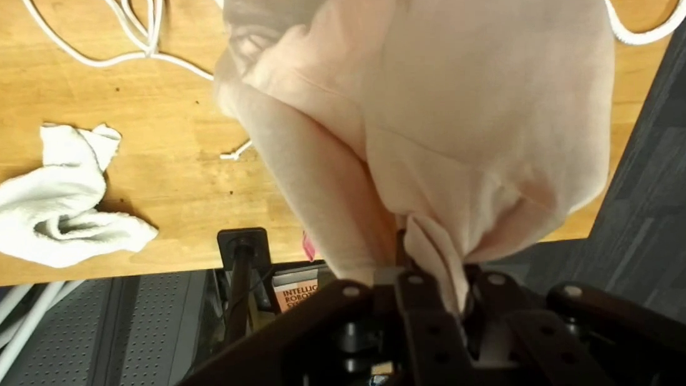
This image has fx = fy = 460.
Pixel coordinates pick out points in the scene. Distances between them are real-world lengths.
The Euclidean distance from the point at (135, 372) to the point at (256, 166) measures 882 mm.
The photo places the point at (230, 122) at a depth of 600 mm.
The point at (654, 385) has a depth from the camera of 101 mm.
